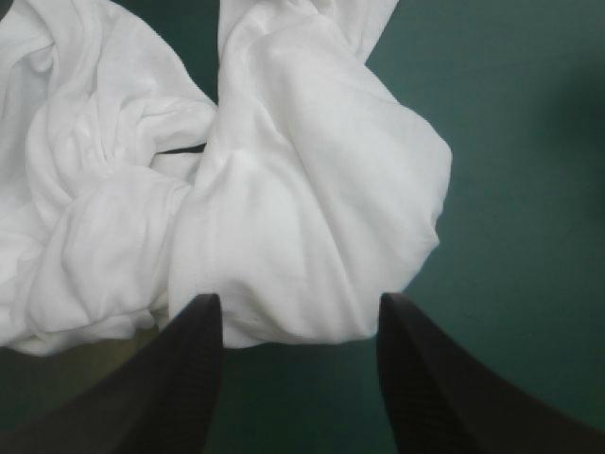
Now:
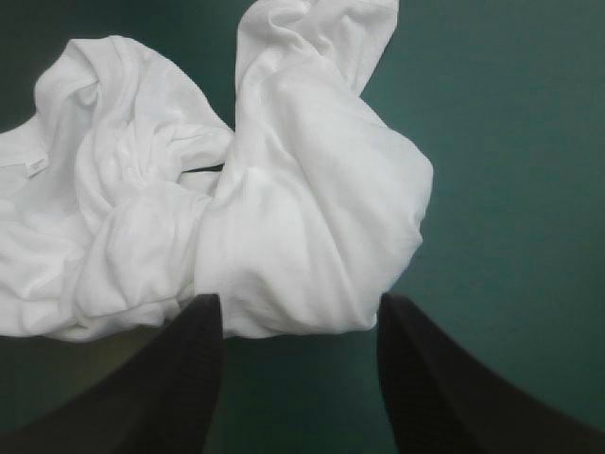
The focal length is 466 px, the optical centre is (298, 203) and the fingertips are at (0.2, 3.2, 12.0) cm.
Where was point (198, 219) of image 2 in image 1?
[174, 215]
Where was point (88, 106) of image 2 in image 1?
[42, 73]
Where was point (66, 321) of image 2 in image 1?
[20, 334]
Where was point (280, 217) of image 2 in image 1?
[271, 212]
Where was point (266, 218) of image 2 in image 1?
[254, 213]
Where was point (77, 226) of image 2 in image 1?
[32, 218]
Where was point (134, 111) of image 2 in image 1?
[97, 80]
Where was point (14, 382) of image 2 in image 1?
out of view
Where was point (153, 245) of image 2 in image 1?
[120, 247]
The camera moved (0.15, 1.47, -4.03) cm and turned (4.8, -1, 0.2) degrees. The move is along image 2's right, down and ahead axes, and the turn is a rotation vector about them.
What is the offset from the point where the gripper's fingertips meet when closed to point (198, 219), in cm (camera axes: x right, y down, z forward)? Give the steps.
In image 1: (174, 215)
Lens distortion: small
With the camera's turn undone = (174, 215) rotated by (-4.8, 1, -0.2) degrees = (182, 255)
Parallax in y = 255 − 219 = 36 px
Pixels from centre = 255 − 203 = 52 px
Depth = (focal length × move down − pixels from centre × move ahead) / parallax = (466 × 1.47 − 52 × (-4.03)) / 36 = (685.02 − (-209.56)) / 36 = 894.58 / 36 = 24.8 cm
Right of the camera = (x − centre x) × depth / focal length = (198 − 298) × 24.8 / 466 = -5.3 cm
Down from the camera = (y − centre y) × depth / focal length = (219 − 203) × 24.8 / 466 = 0.9 cm
Offset = (right, down, depth) − fingertips = (-5.3, 0.9, 24.8) − (0.2, 3.2, 12.0) = (-5.5, -2.3, 12.8) cm
Between the fingers? no
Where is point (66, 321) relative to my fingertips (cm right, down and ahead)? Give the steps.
In image 1: (20, 334)
Lens distortion: small
With the camera's turn undone = (20, 334) rotated by (-4.8, 1, -0.2) degrees = (24, 377)
Parallax in y = 377 − 321 = 56 px
Pixels from centre = 377 − 203 = 174 px
Depth = (focal length × move down − pixels from centre × move ahead) / parallax = (466 × 1.47 − 174 × (-4.03)) / 56 = (685.02 − (-701.22)) / 56 = 1386.24 / 56 = 24.8 cm
Right of the camera ≈ -12.2 cm
Down from the camera ≈ 6.2 cm
Offset = (right, down, depth) − fingertips = (-12.2, 6.2, 24.8) − (0.2, 3.2, 12.0) = (-12.4, 3.0, 12.8) cm
Between the fingers? no
